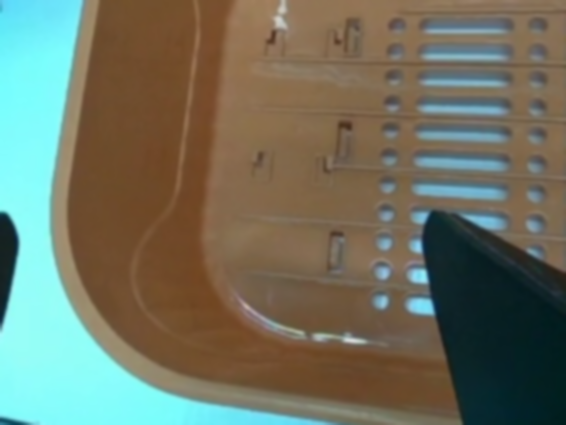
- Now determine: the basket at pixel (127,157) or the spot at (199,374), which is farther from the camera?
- That's the basket at pixel (127,157).
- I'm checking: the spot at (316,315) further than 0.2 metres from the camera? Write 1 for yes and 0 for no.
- 1
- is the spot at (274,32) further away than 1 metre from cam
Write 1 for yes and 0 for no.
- 0
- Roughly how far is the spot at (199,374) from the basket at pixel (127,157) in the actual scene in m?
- Around 0.11 metres.
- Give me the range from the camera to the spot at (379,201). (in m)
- The camera is 0.40 metres from the spot at (379,201).
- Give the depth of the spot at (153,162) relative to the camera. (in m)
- It's about 0.35 metres away.
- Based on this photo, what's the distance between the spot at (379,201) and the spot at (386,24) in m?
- Around 0.11 metres.
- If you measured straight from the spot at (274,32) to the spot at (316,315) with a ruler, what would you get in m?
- ~0.17 metres
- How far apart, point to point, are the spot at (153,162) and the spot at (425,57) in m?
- Roughly 0.17 metres in a straight line.
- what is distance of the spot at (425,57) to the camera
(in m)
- The spot at (425,57) sits about 0.41 metres away.
